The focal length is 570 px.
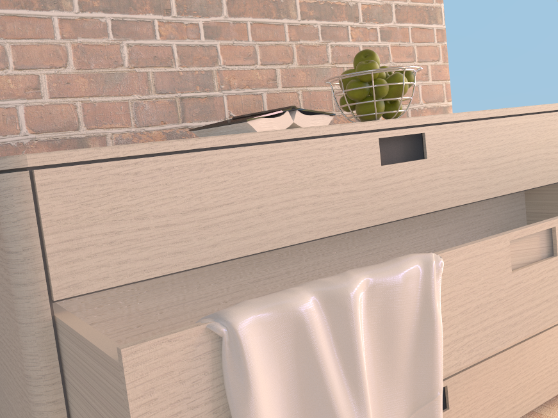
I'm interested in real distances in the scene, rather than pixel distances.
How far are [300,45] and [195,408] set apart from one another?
1.05 meters

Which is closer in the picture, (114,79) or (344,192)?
(344,192)

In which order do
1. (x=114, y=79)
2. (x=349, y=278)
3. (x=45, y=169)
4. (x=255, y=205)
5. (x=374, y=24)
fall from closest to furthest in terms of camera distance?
(x=349, y=278), (x=45, y=169), (x=255, y=205), (x=114, y=79), (x=374, y=24)

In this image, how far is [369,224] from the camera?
34.2 inches

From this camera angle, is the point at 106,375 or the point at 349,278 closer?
the point at 106,375

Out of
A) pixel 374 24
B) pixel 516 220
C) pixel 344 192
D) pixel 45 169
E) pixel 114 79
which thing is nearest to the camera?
pixel 45 169

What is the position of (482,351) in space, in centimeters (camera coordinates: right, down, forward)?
(25, 17, 69)

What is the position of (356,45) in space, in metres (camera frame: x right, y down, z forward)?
(0.20, -0.42, 1.45)

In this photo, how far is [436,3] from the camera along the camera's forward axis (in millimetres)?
1625

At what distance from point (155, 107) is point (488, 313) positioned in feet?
2.48

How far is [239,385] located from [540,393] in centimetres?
90

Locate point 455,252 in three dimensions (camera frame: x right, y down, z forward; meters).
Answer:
(0.20, 0.05, 0.66)

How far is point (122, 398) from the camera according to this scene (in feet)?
1.48

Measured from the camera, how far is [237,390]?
1.57 ft

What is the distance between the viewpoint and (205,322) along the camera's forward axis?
48cm

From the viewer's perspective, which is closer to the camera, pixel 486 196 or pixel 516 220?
pixel 486 196

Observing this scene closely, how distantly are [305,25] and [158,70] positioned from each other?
0.40m

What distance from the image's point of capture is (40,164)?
0.60 m

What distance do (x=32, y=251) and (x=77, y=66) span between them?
57 centimetres

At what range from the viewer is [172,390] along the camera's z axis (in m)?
0.46

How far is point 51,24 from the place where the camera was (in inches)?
40.5

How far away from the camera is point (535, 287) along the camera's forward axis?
76cm

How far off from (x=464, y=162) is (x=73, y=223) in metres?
0.67
